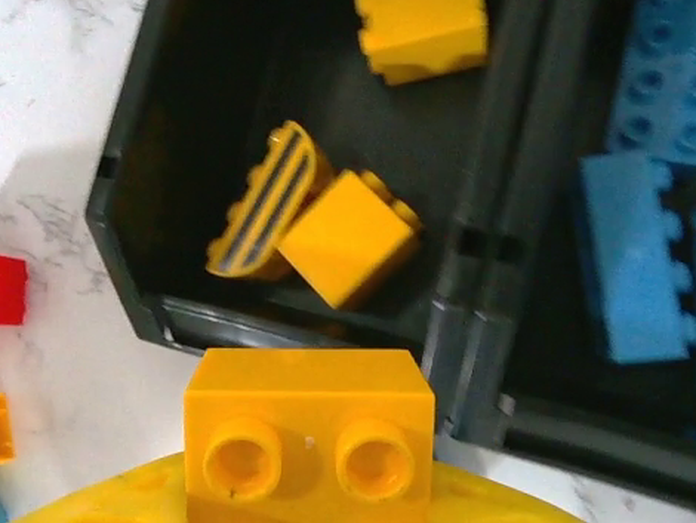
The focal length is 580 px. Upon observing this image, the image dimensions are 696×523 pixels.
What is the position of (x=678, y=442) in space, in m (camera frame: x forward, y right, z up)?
(0.164, 0.090, -0.049)

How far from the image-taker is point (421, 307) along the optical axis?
0.224 meters

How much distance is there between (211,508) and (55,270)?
0.770ft

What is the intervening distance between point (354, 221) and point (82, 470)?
0.169 meters

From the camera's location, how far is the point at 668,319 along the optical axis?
17.7 cm

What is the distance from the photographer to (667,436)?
6.52 inches

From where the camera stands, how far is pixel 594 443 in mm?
173

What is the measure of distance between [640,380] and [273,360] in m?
0.165

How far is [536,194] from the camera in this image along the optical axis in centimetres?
14.6

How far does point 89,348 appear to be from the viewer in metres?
0.259

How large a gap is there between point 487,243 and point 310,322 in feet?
0.280

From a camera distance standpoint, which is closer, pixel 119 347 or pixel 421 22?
pixel 421 22

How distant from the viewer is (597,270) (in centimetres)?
18.4

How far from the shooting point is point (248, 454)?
72mm

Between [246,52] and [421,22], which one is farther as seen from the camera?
[246,52]

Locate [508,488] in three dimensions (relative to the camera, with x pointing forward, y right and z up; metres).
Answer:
(0.081, 0.022, -0.031)

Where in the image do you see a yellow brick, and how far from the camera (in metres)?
(310, 462), 0.071 metres

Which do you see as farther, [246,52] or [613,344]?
[246,52]
